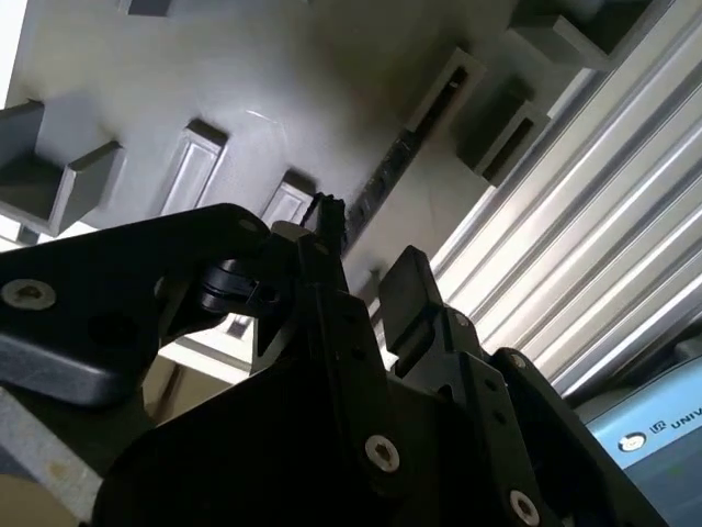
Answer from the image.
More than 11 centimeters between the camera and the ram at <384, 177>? yep
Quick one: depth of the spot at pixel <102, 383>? 6.1 centimeters
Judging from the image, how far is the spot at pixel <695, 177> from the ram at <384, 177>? 16.9 centimeters
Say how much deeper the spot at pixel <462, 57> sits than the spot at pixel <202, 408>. 9.9 centimeters
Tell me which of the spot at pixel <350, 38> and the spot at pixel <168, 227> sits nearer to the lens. the spot at pixel <168, 227>
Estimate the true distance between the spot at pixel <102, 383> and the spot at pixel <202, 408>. 1.5 centimeters
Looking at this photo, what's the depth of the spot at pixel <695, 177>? 22.6 centimeters
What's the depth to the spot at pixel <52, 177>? 19.5 centimeters
